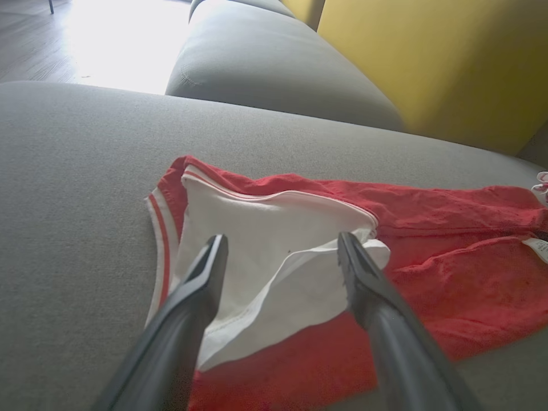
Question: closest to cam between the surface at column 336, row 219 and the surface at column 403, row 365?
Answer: The surface at column 403, row 365

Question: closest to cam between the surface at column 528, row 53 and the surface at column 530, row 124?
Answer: The surface at column 528, row 53

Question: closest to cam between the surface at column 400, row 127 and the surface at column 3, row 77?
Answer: The surface at column 400, row 127

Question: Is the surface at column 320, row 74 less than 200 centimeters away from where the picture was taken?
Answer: Yep

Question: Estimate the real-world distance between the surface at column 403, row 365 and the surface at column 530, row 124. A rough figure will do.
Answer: 89 centimeters

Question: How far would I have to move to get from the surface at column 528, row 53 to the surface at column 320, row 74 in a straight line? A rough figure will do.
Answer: 45 centimeters

